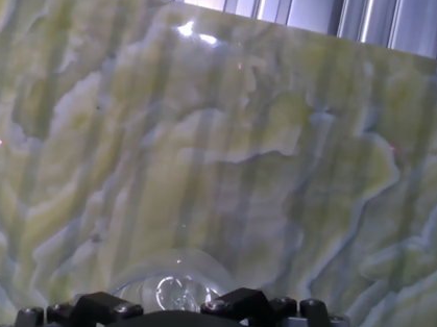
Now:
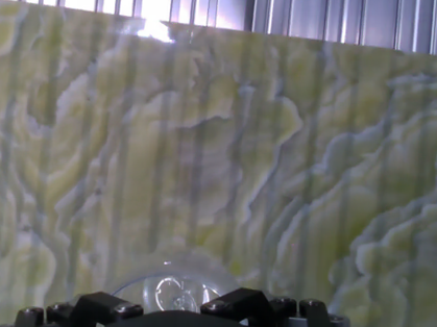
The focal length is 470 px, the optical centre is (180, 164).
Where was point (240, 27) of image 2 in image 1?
[322, 30]
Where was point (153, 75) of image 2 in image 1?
[192, 84]
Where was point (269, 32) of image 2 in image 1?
[363, 41]
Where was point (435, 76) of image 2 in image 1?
out of view
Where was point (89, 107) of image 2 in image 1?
[97, 119]
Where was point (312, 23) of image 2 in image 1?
[425, 37]
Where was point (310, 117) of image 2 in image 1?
[411, 167]
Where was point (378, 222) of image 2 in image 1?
out of view
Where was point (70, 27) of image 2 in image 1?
[85, 7]
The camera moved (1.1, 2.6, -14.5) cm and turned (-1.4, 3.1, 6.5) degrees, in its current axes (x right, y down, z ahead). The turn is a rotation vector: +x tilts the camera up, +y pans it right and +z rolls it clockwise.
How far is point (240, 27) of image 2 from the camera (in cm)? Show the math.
Same point in image 1: (322, 30)
Lens distortion: small
Without the rotation = (322, 30) rotated by (1.4, -3.1, -6.5) degrees = (279, 6)
Disparity in x = 279 − 240 = 39 px
Pixels from centre = 279 − 180 = 99 px
Depth = (focal length × move right − pixels from centre × move ahead) ÷ disparity = (470 × 1.1 − 99 × (-14.5)) ÷ 39 = (517 − (-1435.5)) ÷ 39 = 1952.5 ÷ 39 = 50.1 cm
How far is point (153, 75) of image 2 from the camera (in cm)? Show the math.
Same point in image 1: (192, 84)
Lens distortion: small
Without the rotation = (192, 84) rotated by (1.4, -3.1, -6.5) degrees = (157, 73)
Disparity in x = 157 − 153 = 4 px, too small to triangulate
Estimated depth ≈ 49.5 cm
